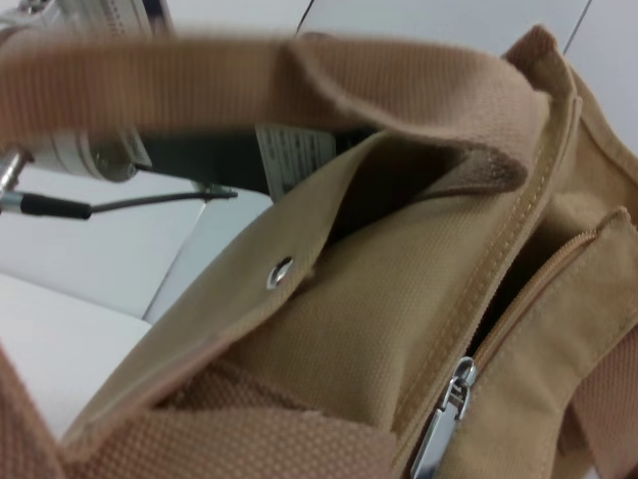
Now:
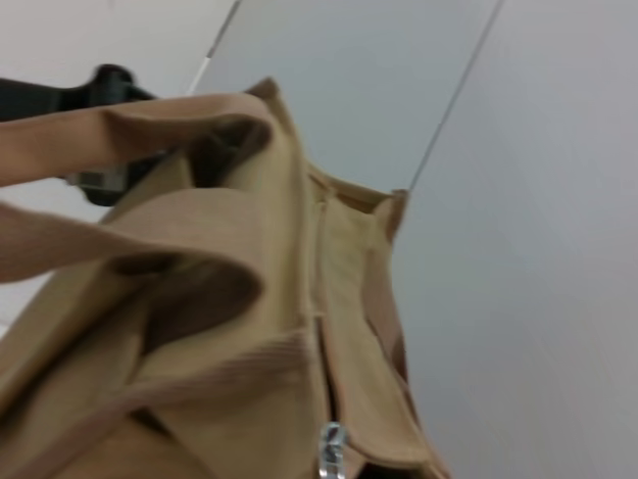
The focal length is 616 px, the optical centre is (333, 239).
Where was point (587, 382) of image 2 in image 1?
out of view
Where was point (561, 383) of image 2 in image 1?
out of view
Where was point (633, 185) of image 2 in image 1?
out of view
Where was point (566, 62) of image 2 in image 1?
out of view
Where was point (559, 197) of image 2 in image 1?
out of view
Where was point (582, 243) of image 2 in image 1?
out of view
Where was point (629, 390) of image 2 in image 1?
out of view
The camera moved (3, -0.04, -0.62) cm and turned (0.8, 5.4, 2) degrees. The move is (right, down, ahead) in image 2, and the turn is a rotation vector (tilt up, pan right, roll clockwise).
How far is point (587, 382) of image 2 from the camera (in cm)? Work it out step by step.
Same point in image 1: out of view, so can't triangulate
Depth ≈ 50.0 cm
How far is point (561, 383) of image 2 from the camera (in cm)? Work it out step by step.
Same point in image 1: out of view, so can't triangulate
Depth ≈ 50.8 cm
